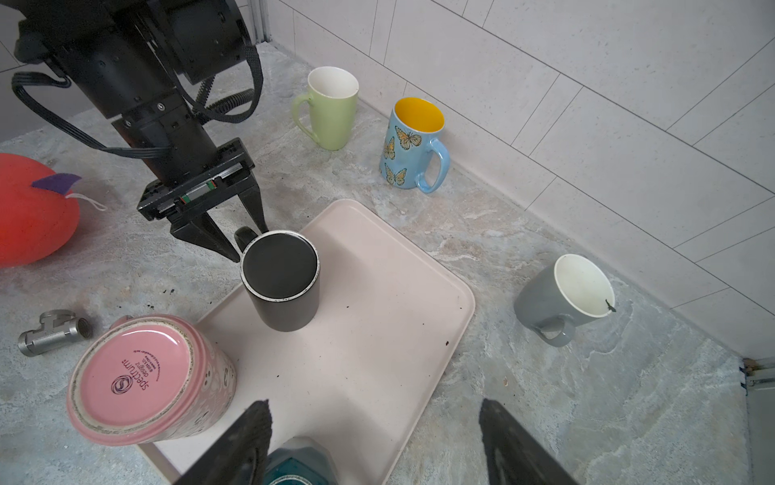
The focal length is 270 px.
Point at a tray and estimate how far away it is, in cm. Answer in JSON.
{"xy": [345, 376], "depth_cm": 33.4}
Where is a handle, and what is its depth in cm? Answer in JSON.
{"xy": [437, 145], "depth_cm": 41.4}
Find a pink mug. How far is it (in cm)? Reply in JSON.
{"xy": [154, 379], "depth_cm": 20.2}
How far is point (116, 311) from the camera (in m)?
0.324
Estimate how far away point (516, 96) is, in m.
0.458
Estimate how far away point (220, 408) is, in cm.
27.5
